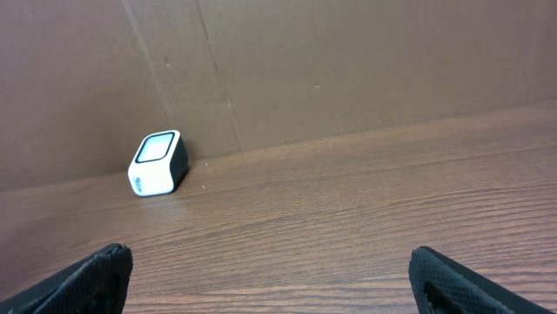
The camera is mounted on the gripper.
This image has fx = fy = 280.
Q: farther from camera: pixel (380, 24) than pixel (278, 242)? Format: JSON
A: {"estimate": true}
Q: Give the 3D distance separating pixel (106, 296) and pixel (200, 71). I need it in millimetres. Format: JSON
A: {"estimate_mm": 566}
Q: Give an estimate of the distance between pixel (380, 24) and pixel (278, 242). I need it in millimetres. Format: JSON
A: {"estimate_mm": 437}
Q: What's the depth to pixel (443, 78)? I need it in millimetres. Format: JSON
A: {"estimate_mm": 558}
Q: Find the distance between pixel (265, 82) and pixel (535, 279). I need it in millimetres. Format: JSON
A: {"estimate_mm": 501}
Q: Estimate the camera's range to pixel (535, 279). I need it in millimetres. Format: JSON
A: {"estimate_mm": 252}
